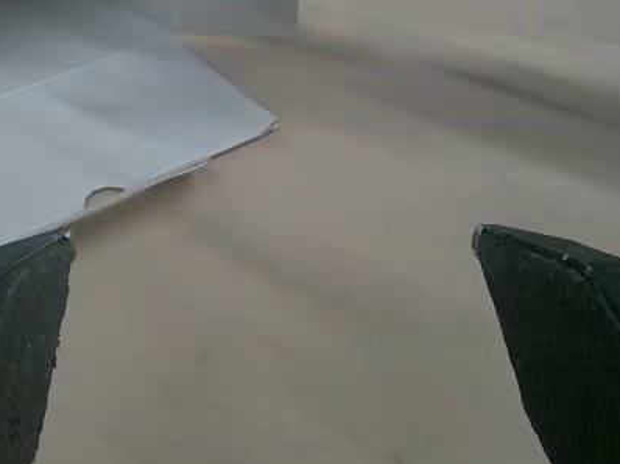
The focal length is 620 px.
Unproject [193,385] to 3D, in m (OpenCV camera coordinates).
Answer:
(-0.030, 0.040, 0.158)

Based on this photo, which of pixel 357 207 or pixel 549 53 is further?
pixel 549 53

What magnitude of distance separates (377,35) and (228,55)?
0.074 metres

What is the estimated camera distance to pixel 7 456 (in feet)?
0.225

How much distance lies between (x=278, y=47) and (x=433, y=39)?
75 mm

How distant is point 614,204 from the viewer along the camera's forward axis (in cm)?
21.8

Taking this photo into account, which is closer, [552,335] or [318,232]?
[552,335]

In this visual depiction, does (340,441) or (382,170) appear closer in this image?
(340,441)

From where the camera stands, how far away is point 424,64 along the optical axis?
0.917ft

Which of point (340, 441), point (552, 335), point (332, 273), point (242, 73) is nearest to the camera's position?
point (552, 335)

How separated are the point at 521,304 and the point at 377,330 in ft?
0.271

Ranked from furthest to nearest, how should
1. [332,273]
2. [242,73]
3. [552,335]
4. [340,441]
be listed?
[242,73] → [332,273] → [340,441] → [552,335]

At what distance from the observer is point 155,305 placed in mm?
175

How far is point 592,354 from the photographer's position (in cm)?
7.5

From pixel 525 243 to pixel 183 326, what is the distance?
10.6cm

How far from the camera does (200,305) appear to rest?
17.7cm

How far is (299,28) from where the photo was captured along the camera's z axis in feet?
0.971

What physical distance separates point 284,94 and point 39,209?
0.110 m

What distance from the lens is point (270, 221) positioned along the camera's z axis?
20.2 cm

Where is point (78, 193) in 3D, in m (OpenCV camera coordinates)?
(-0.080, -0.013, 0.206)

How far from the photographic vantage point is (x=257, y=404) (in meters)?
0.156

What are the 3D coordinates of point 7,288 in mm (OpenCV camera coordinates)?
(-36, 7, 70)
